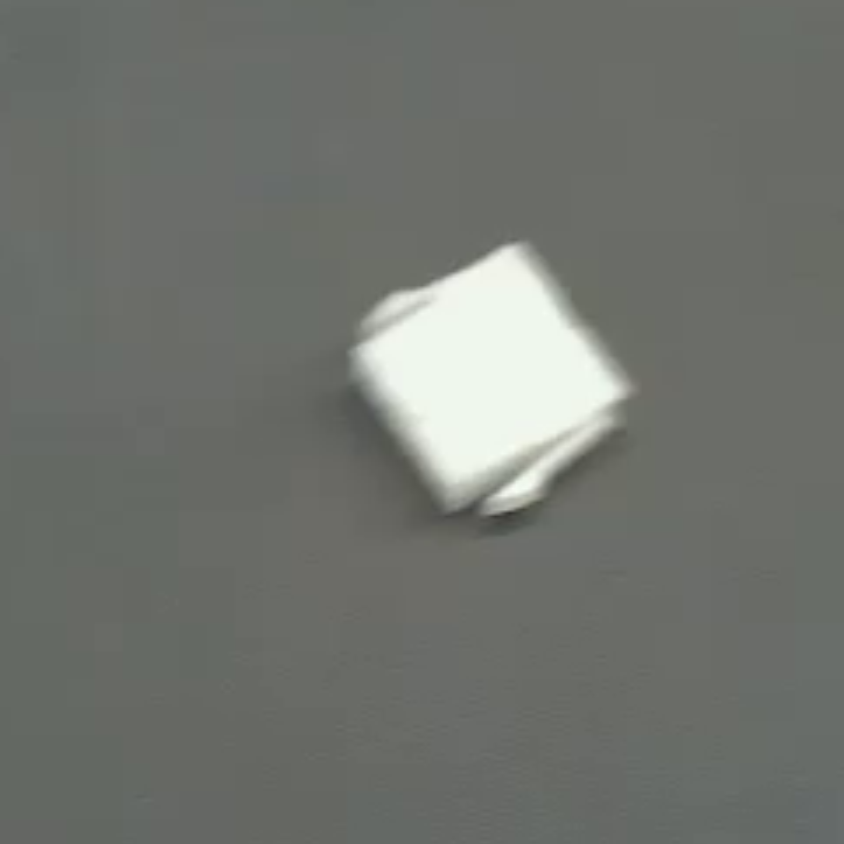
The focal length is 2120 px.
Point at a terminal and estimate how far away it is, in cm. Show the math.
Location: (492, 376)
Endpoints: (420, 289), (559, 478)
Size in pixels = sqrt((559 - 420)^2 + (478 - 289)^2) = 235 px
Actual size: about 2.9 cm
Distance from the camera = focal length * actual size / size in pixels = 2120 * 2.9 / 235 = 26.2 cm
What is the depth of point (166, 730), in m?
0.26
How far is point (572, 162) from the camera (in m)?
0.28
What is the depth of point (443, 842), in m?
0.25
